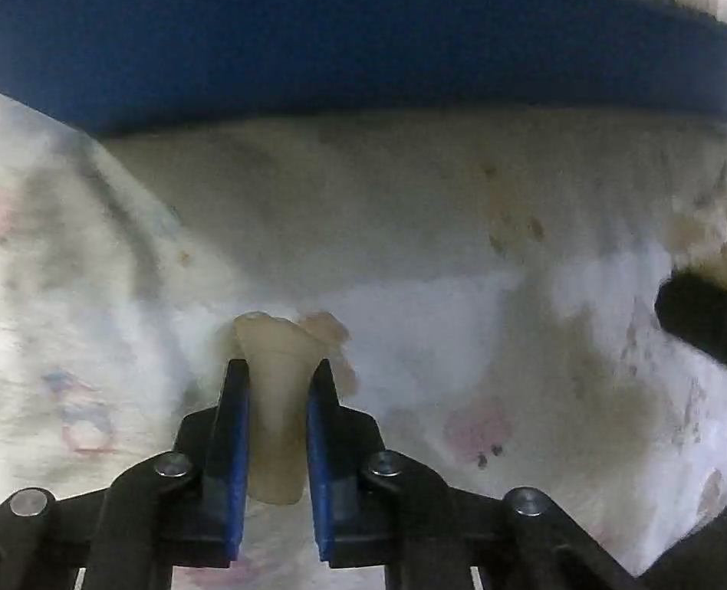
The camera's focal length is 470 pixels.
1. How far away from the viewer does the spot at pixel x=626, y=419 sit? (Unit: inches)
approximately 6.2 inches
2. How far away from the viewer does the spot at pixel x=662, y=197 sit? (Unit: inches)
approximately 6.9 inches
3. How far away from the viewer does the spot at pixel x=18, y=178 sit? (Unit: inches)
approximately 4.5 inches
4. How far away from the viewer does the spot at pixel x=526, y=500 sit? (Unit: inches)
approximately 3.0 inches
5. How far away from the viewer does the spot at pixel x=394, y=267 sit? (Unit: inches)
approximately 5.7 inches
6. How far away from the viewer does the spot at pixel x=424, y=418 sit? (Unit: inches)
approximately 5.6 inches
